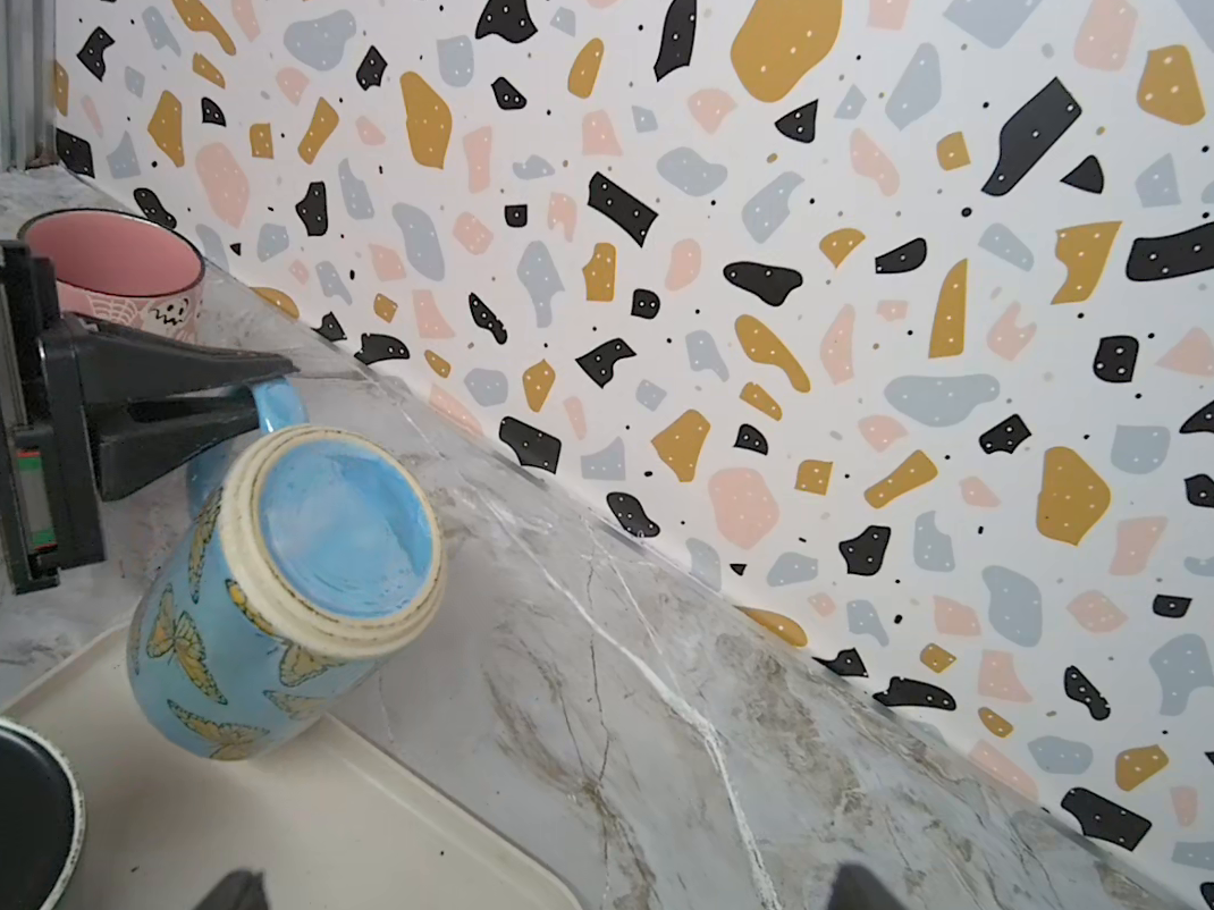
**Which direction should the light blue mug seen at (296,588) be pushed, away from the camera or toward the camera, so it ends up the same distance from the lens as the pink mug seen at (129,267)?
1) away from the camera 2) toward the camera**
1

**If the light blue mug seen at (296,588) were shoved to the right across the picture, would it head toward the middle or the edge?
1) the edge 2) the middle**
2

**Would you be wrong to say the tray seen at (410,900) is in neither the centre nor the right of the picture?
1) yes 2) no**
2

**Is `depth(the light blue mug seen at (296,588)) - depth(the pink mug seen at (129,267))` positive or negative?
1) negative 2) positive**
1

